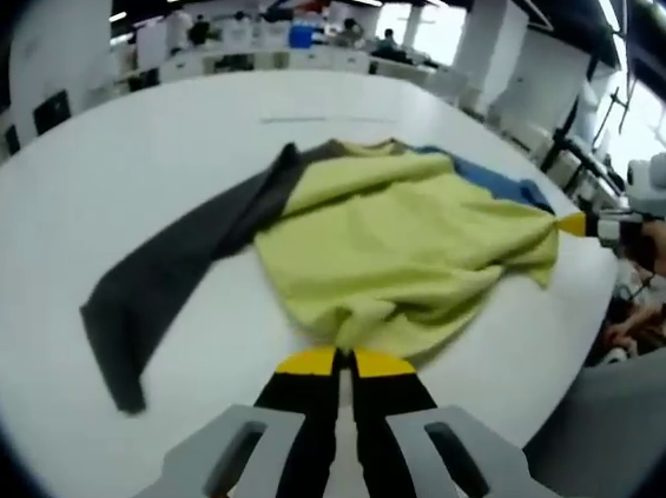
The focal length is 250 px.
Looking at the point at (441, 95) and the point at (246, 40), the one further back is the point at (441, 95).
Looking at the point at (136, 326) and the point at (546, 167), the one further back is the point at (546, 167).
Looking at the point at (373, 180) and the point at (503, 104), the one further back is the point at (503, 104).
